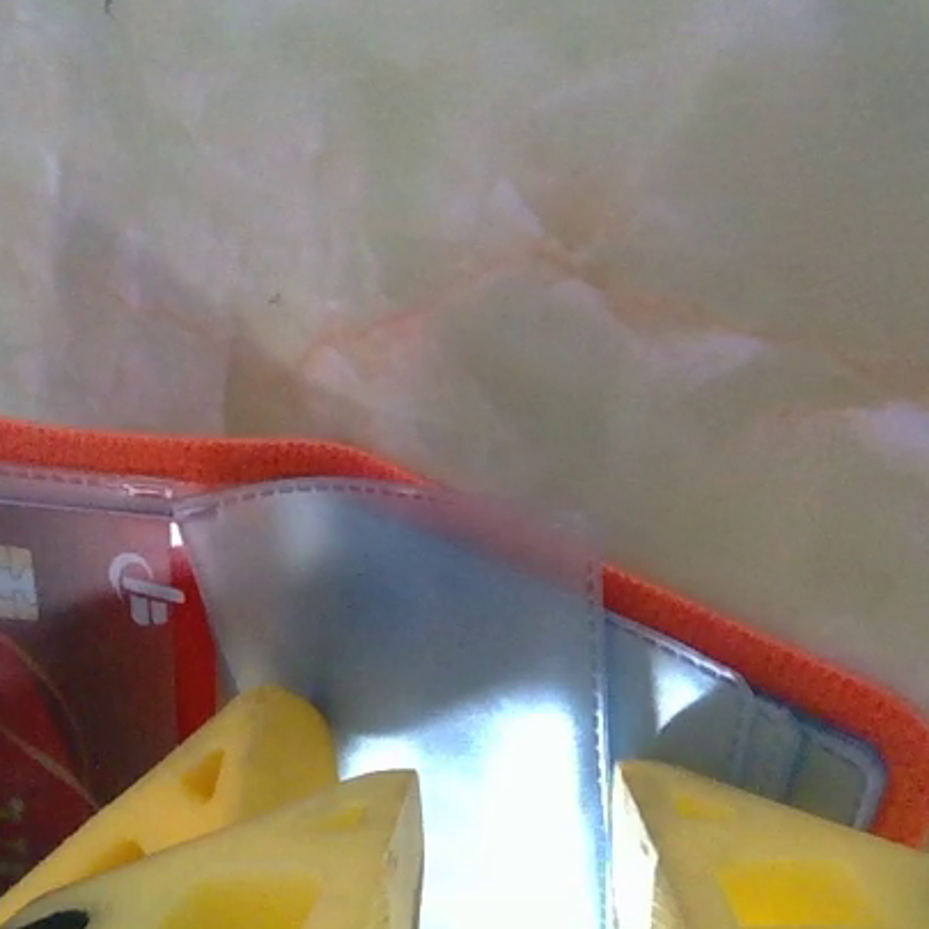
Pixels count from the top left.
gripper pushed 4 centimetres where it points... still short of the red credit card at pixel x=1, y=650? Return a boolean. False
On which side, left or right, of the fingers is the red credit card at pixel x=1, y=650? Left.
